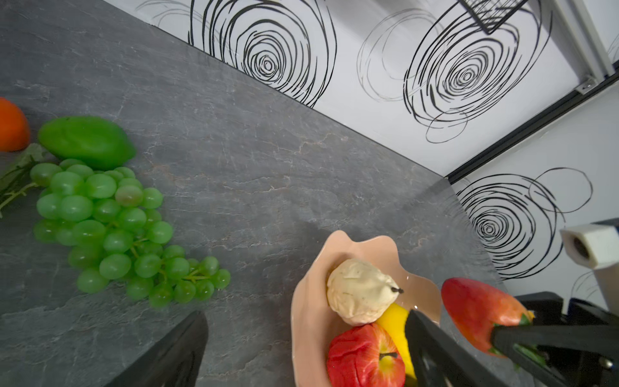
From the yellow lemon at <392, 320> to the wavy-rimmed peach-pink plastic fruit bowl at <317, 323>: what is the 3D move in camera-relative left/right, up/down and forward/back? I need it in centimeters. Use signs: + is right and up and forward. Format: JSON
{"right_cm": -8.7, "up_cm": -0.1, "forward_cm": -0.4}

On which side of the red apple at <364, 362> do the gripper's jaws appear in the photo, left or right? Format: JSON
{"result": "left"}

